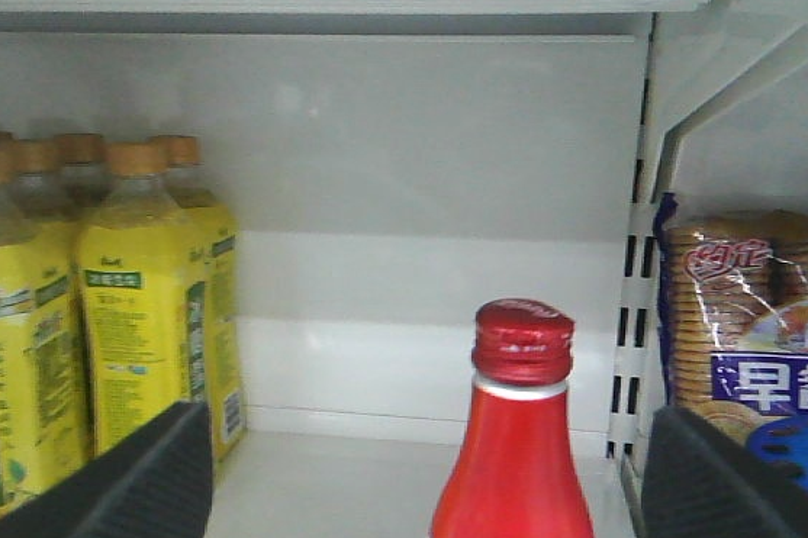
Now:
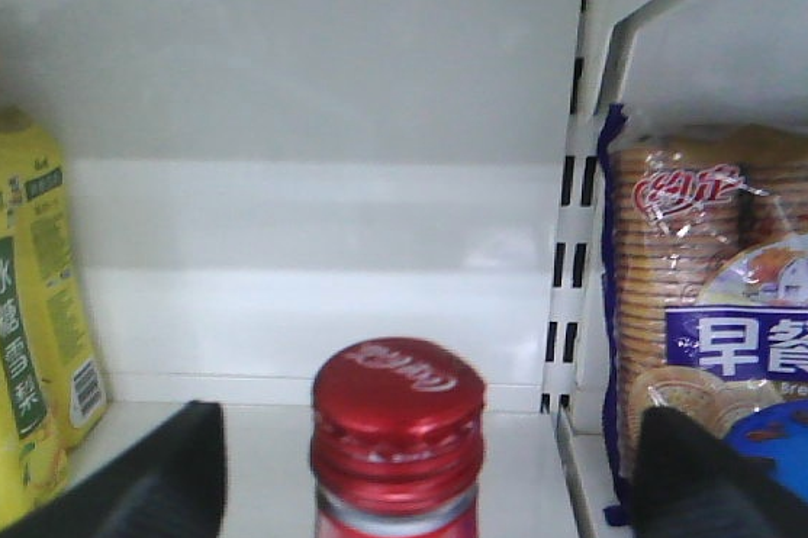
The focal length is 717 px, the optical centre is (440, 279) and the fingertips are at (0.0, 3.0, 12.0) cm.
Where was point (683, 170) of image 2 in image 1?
[723, 243]
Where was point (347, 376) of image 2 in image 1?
[493, 310]
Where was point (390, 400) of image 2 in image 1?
[521, 319]
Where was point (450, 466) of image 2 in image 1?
[552, 358]
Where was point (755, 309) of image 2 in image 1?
[785, 356]
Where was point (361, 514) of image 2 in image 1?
[502, 384]
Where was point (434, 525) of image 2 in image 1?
[541, 396]
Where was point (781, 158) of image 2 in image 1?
[802, 236]
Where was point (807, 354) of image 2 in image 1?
out of view
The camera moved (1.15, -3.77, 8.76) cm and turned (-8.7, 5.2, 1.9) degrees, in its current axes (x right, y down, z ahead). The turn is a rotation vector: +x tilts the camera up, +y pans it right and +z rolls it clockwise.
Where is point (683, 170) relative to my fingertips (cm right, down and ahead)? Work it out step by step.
Same point in image 1: (723, 243)
Lens distortion: small
Corrected for the turn = (723, 243) rotated by (8.7, -5.2, -1.9) degrees = (652, 127)
Disparity in y = 127 - 170 = -43 px
Pixels from centre = 127 - 279 = -152 px
Depth = (focal length · move down - pixels from centre · move ahead) / disparity = (717 · (-3.77) - (-152) · 8.76) / (-43) = (-2703.09 - (-1331.52)) / (-43) = -1371.57 / (-43) = 31.9 cm
Right of the camera = (x - centre x) · depth / focal length = (683 - 440) · 31.9 / 717 = 10.8 cm
Down from the camera = (y - centre y) · depth / focal length = (170 - 279) · 31.9 / 717 = -4.8 cm
From the fingertips = (right, down, depth) - fingertips = (10.8, -4.8, 31.9) - (0.0, 3.0, 12.0) = (10.8, -7.8, 19.9) cm
If I closed now, would that point be between the fingertips? no
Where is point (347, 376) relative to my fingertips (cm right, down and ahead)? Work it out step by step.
Same point in image 1: (493, 310)
Lens distortion: small
Corrected for the turn = (493, 310) rotated by (8.7, -5.2, -1.9) degrees = (427, 200)
Disparity in y = 200 - 376 = -176 px
Pixels from centre = 200 - 279 = -79 px
Depth = (focal length · move down - pixels from centre · move ahead) / disparity = (717 · (-3.77) - (-79) · 8.76) / (-176) = (-2703.09 - (-692.04)) / (-176) = -2011.05 / (-176) = 11.4 cm
Right of the camera = (x - centre x) · depth / focal length = (347 - 440) · 11.4 / 717 = -1.5 cm
Down from the camera = (y - centre y) · depth / focal length = (376 - 279) · 11.4 / 717 = 1.5 cm
From the fingertips = (right, down, depth) - fingertips = (-1.5, 1.5, 11.4) - (0.0, 3.0, 12.0) = (-1.5, -1.5, -0.6) cm
If I closed now, would that point be between the fingertips? maybe
